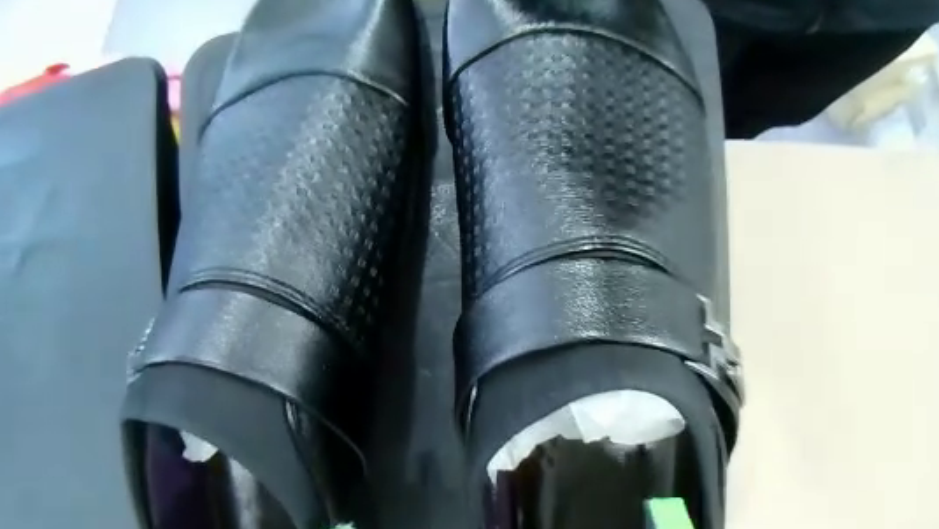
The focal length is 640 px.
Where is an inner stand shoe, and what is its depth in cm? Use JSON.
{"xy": [599, 398], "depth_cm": 13.3}
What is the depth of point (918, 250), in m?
0.30
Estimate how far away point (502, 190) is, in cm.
16.3
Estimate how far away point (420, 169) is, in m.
0.21
